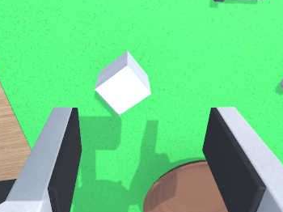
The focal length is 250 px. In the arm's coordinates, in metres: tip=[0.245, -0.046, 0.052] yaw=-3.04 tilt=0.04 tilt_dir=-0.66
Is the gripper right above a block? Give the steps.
Block: at (123, 83)
Where the gripper would land: (135, 51)
Offset right in the picture ≈ -0.009 m
Offset up in the picture ≈ -0.012 m
Picture right, in the arm's axes = (cos(yaw), sin(yaw)) = (cos(-3.04), sin(-3.04)) = (-0.995, -0.101)
Picture up, in the arm's axes = (-sin(yaw), cos(yaw)) = (0.101, -0.995)
Move = offset right · picture right + offset up · picture up = -0.009 · (-0.995, -0.101) + (-0.012) · (0.101, -0.995) = (0.008, 0.013) m
Target = tip + move = (0.245, -0.046) + (0.008, 0.013) = (0.253, -0.033) m
Distance to move = √(0.008² + 0.013²) = 0.015 m
Lined up (within 0.02 m)? 0.015 < 0.02, so yes
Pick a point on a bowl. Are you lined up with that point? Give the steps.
Bowl: at (188, 206)
Where the gripper would land: (135, 51)
Offset right in the picture ≈ 0.065 m
Offset up in the picture ≈ -0.180 m
Picture right, in the arm's axes = (cos(yaw), sin(yaw)) = (cos(-3.04), sin(-3.04)) = (-0.995, -0.101)
Picture up, in the arm's axes = (-sin(yaw), cos(yaw)) = (0.101, -0.995)
Move = offset right · picture right + offset up · picture up = 0.065 · (-0.995, -0.101) + (-0.180) · (0.101, -0.995) = (-0.083, 0.173) m
Target = tip + move = (0.245, -0.046) + (-0.083, 0.173) = (0.162, 0.127) m
Distance to move = √((-0.083)² + 0.173²) = 0.192 m
Lined up (within 0.02 m)? 0.192 ≥ 0.02, so no
